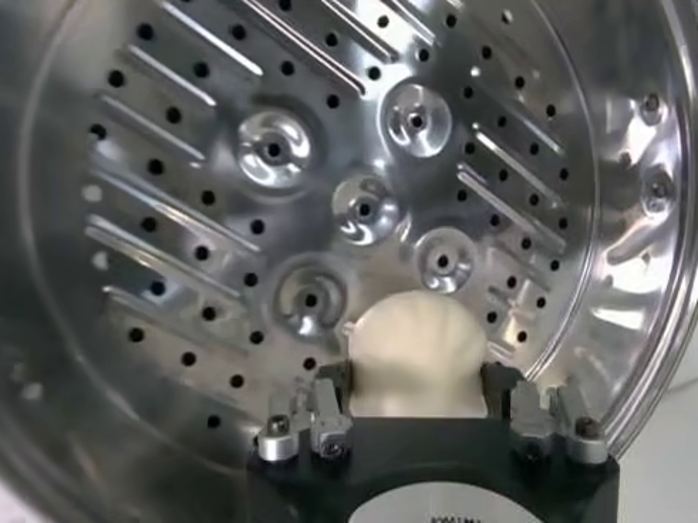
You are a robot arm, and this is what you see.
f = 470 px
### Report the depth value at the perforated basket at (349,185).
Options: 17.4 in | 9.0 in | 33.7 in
9.0 in

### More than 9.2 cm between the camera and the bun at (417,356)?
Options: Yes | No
Yes

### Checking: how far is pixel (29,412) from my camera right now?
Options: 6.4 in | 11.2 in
6.4 in

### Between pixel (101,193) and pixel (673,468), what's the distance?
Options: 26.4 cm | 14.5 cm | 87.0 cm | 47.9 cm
47.9 cm

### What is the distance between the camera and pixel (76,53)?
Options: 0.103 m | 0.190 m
0.190 m

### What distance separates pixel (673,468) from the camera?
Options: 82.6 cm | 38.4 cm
38.4 cm

